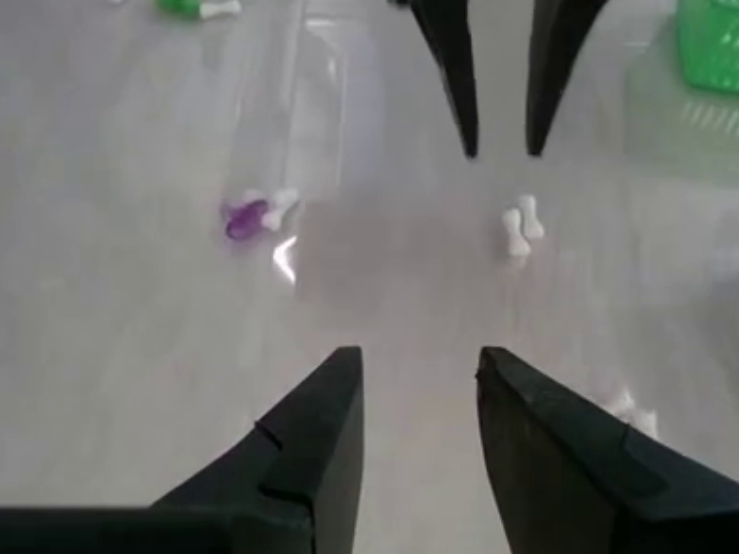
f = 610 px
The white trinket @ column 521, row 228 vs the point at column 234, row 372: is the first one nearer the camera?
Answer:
Nope.
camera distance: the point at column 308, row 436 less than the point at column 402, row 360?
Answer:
Yep.
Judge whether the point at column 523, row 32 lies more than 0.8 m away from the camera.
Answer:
Nope.
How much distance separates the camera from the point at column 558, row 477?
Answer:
0.074 m.
